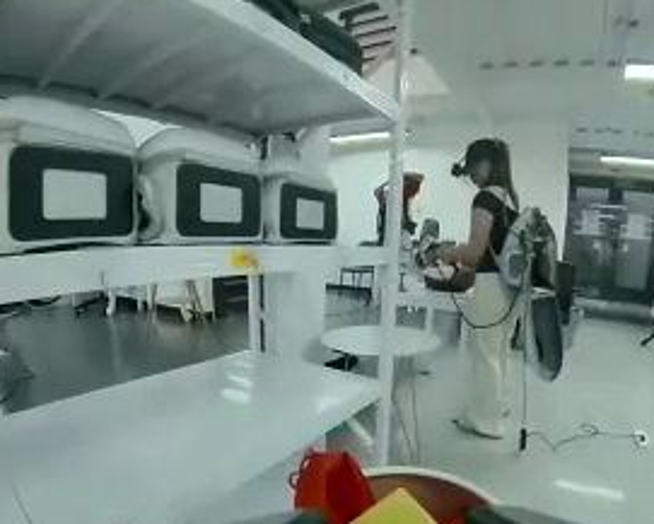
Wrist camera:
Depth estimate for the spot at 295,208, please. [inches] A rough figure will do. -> 39
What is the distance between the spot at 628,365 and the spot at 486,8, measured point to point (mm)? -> 3504
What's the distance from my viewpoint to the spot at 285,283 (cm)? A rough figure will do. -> 143
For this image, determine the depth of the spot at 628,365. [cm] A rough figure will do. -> 278
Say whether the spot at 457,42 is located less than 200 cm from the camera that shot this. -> no
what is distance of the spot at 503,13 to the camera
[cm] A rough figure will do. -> 238
